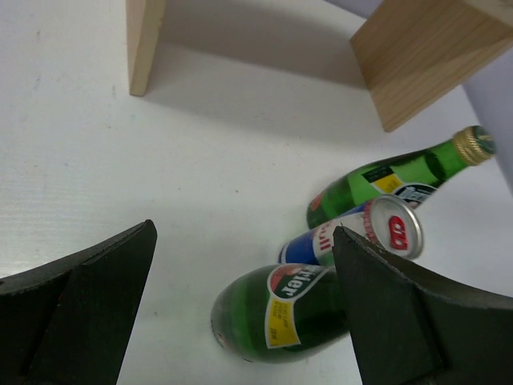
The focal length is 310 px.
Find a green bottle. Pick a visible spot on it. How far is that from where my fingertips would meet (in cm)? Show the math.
Where the fingertips would meet: at (242, 232), depth ≈ 14.9 cm
Green bottle: at (412, 176), depth ≈ 26.0 cm
Forward = object depth − fingertip depth = 26.0 − 14.9 = 11.1 cm
Right of the fingertips ≈ 13.7 cm
Down from the fingertips ≈ -3.3 cm
Straight-line distance = √(forward² + right² + down²) = √(11.1² + 13.7² + (-3.3)²) = 17.9 cm
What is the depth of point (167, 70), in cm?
35.7
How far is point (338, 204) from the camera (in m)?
0.31
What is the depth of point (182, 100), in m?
0.35
